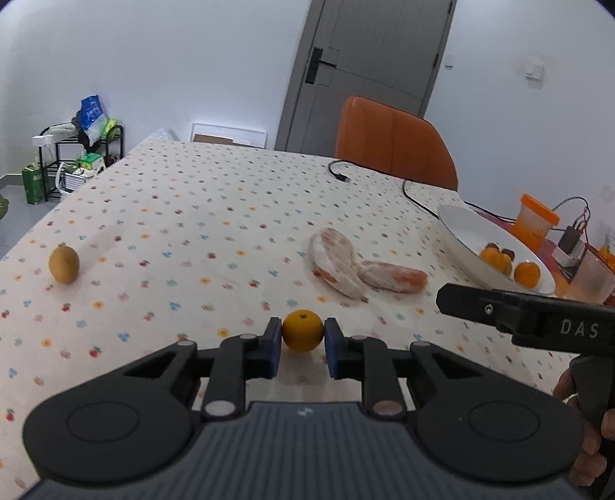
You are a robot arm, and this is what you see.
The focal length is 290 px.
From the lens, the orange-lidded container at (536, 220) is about 442 millimeters away.
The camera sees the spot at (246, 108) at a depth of 1539 millimeters.
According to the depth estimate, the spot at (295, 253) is 265 millimeters from the camera.
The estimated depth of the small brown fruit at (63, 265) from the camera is 150 millimeters.
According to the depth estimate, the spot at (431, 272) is 296 millimeters from the camera.
